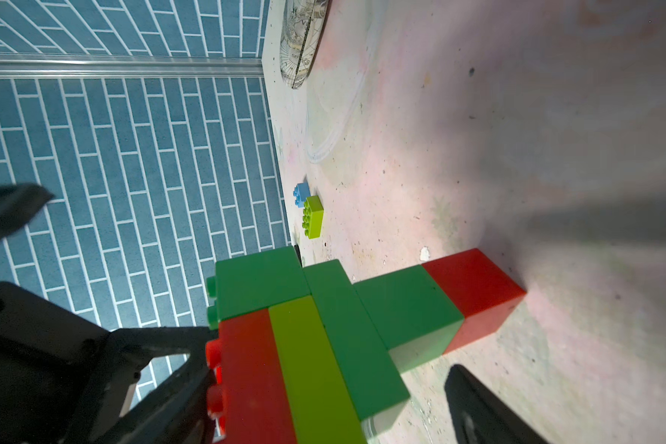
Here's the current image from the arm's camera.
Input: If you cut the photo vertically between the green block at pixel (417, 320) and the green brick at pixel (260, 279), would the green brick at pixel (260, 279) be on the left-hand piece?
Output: Yes
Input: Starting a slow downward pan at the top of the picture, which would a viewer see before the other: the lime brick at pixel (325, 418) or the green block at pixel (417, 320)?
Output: The green block
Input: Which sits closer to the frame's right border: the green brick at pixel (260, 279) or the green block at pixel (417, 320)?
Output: The green block
